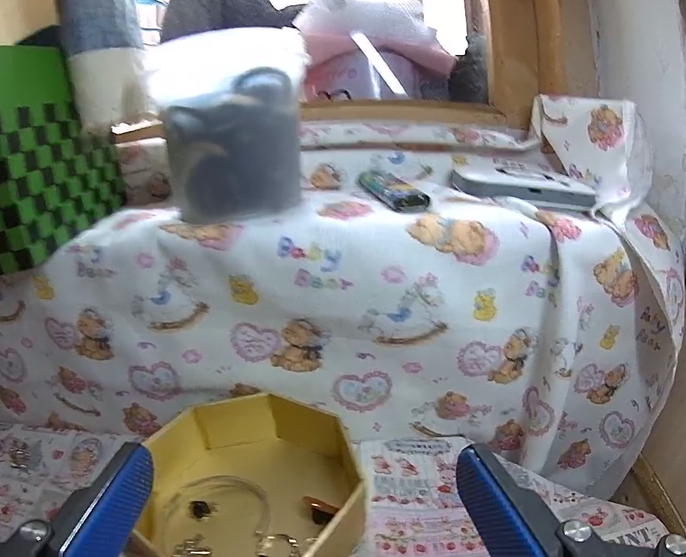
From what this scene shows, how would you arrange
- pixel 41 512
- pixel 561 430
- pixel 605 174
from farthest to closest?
pixel 561 430 → pixel 605 174 → pixel 41 512

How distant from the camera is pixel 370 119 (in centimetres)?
31.6

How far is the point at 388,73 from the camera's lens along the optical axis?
0.359 metres

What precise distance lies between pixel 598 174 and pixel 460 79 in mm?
188

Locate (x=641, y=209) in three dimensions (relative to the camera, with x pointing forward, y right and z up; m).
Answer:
(0.207, 0.196, 0.053)

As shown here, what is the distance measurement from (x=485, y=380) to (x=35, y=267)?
0.901 feet

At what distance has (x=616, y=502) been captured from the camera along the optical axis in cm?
23.9

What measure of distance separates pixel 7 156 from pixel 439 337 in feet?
0.841

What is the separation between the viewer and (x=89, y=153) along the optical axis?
0.232 metres

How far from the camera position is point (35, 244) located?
176mm

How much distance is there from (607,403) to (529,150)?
21.1 cm

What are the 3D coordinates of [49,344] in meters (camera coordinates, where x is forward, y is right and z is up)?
(0.216, -0.198, -0.038)

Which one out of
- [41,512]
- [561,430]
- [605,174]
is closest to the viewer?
[41,512]

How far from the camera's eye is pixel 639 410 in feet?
0.770

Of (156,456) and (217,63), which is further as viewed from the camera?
(156,456)

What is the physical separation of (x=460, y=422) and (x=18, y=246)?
294 mm

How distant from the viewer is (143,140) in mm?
290

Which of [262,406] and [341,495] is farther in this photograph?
[262,406]

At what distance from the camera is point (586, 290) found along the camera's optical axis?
0.678 feet

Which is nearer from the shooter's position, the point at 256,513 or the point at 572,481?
the point at 256,513

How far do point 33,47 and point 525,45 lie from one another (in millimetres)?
382

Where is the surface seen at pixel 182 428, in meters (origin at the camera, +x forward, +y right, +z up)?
(0.214, -0.096, -0.088)

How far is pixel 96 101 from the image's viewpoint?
20.0 cm
